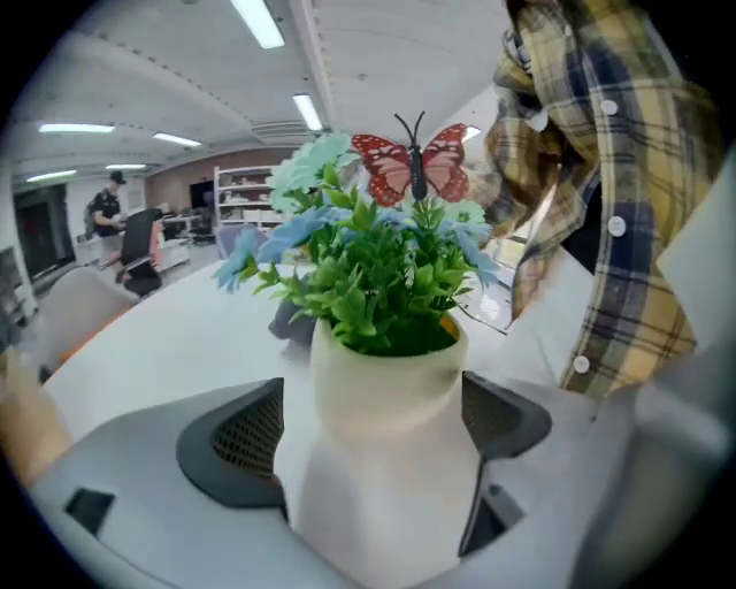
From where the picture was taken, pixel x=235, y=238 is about 64.5 cm away.
